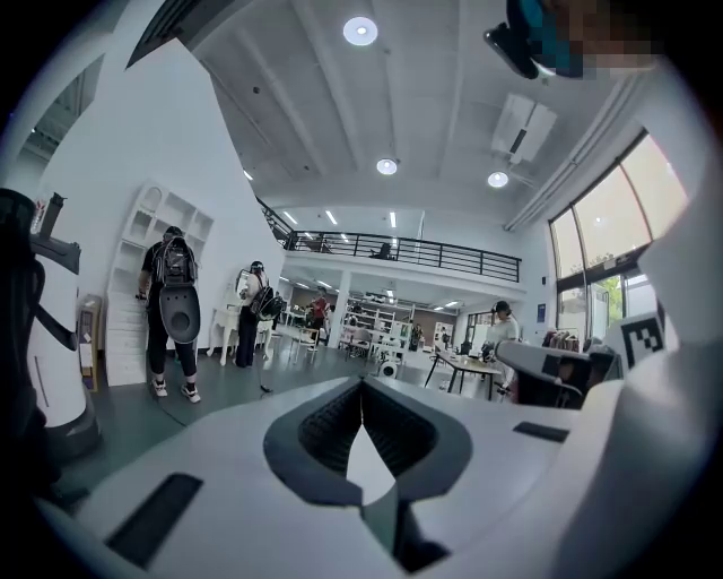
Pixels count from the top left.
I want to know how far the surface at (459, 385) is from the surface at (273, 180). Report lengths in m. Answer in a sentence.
The surface at (459, 385) and the surface at (273, 180) sit about 10.555 meters from each other.

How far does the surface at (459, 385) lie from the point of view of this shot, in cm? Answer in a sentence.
The z-distance from the camera to the surface at (459, 385) is 338.6 centimeters.

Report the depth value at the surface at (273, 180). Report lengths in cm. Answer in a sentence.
Along the camera's viewing axis, the surface at (273, 180) is 685.7 centimeters out.

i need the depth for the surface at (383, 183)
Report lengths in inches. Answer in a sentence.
From where the picture was taken, the surface at (383, 183) is about 231.7 inches away.

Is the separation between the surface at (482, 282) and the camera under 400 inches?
Yes

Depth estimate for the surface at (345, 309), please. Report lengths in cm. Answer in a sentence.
Along the camera's viewing axis, the surface at (345, 309) is 532.4 centimeters out.

